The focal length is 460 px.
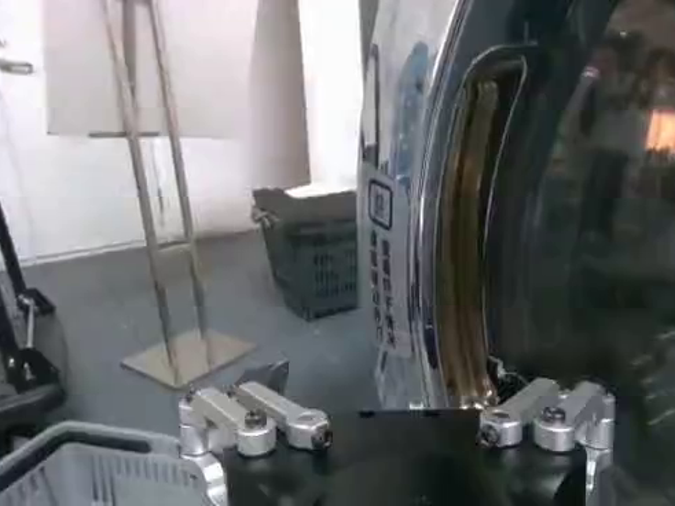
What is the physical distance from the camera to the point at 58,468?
677mm

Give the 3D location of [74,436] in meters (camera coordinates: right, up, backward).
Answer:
(-0.375, -0.263, -0.671)

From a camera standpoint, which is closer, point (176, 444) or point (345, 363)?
point (176, 444)

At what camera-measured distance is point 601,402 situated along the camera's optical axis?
0.449 feet

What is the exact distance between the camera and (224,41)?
1.36m

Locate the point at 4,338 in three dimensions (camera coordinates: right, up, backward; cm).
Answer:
(-59.1, -15.3, -84.7)

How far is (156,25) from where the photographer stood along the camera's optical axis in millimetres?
1208

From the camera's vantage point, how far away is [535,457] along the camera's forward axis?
0.389 ft

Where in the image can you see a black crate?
(314,250)

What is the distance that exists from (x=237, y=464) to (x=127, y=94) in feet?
4.23

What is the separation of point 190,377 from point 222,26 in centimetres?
101.4

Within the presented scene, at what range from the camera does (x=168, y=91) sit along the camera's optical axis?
1283 mm

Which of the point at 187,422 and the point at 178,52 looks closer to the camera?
the point at 187,422

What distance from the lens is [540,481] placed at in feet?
0.36

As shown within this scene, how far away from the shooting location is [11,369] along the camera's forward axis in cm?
86.1

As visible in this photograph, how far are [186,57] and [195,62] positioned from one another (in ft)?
0.10

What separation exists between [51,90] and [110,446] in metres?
0.88

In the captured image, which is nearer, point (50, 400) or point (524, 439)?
point (524, 439)
